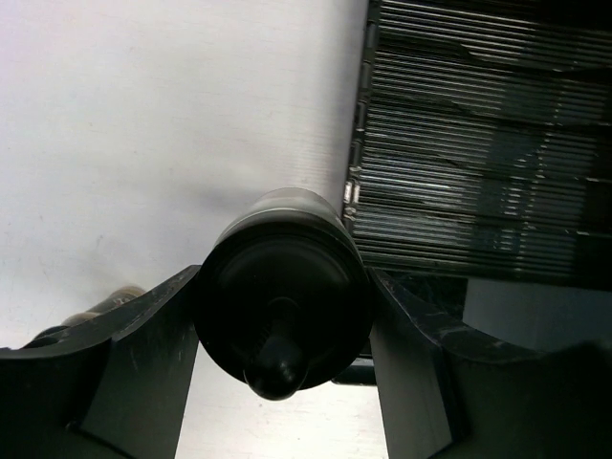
Operator: From this vantage point, how far off is the spot at pixel (276,365)? No need to be exact.
Robot: 9 cm
Operator: If you stretched a string from the spot at pixel (183,136) straight to the spot at pixel (557,338), how long would it be? No need to be exact.
Robot: 37 cm
Operator: What is the direct line distance between the spot at pixel (25,90) and the spot at pixel (443,24)? No need to be exact.
Robot: 34 cm
Operator: Which is the more faraway one, the spot at pixel (171,358) or the spot at pixel (443,24)?
Robot: the spot at pixel (443,24)
Operator: How far does the camera sit from the spot at pixel (171,15)? No need to be exact.
Robot: 29 cm
Operator: Camera-to-spot at pixel (183,136) range? No need to be exact.
Robot: 31 cm
Operator: From the viewpoint of this shot, is the spot at pixel (25,90) under 39 cm away? (Y/N)
Robot: Y
Operator: Based on this photo, what's the distance between the spot at pixel (276,365) and the spot at pixel (171,358)? No need to be exact.
Robot: 4 cm
